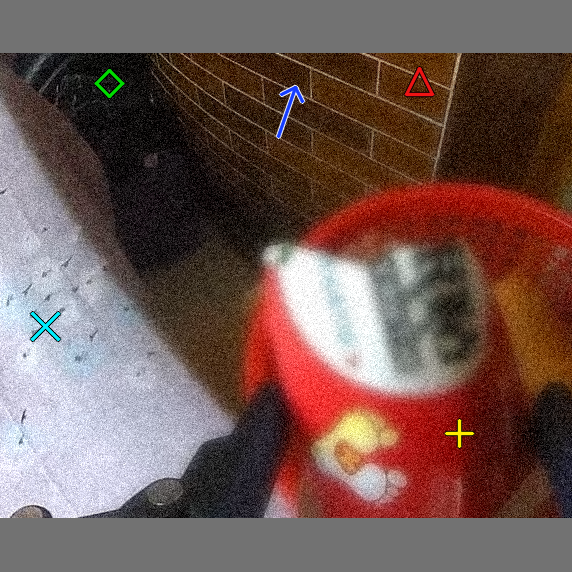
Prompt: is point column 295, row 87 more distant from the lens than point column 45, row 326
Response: Yes.

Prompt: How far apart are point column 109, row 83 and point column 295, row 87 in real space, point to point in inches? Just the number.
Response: 19.5

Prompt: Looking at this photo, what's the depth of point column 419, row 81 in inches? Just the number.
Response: 19.8

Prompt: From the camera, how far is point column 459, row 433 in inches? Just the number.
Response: 3.7

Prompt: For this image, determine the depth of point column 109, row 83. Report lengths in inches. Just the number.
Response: 37.0

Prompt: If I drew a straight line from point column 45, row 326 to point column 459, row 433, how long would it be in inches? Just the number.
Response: 9.8

